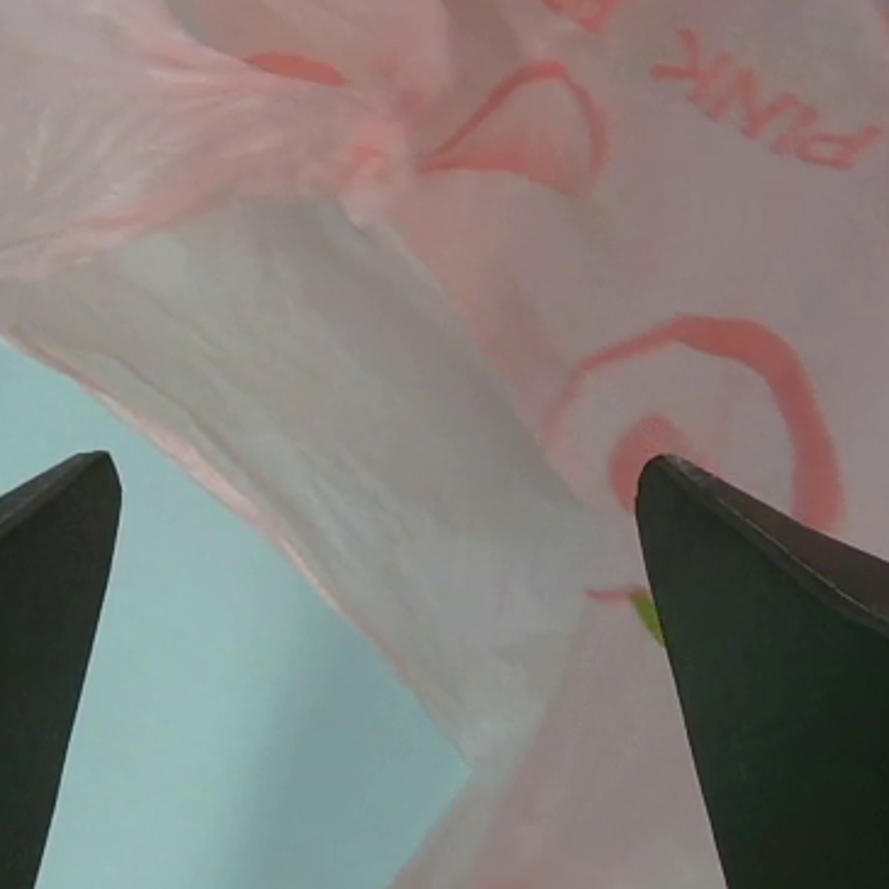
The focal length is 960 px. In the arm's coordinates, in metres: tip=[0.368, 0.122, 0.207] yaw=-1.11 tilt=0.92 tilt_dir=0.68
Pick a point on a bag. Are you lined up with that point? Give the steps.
Bag: at (398, 478)
Going straight down, the gripper lands at: (532, 398)
Gap right in the image ≈ -0.036 m
Gap up in the image ≈ -0.023 m
Image right, in the arm's axes = (cos(yaw), sin(yaw)) = (cos(-1.11), sin(-1.11)) = (0.445, -0.896)
Image up, in the arm's axes = (-sin(yaw), cos(yaw)) = (0.896, 0.445)
Move = gap right × image right + gap up × image up = -0.036 × (0.445, -0.896) + (-0.023) × (0.896, 0.445) = (-0.037, 0.022) m
New position = tip + move = (0.368, 0.122) + (-0.037, 0.022) = (0.331, 0.144) m
Distance to move = √((-0.037)² + 0.022²) = 0.043 m
Lined up (within 0.02 m)? 0.043 ≥ 0.02, so no
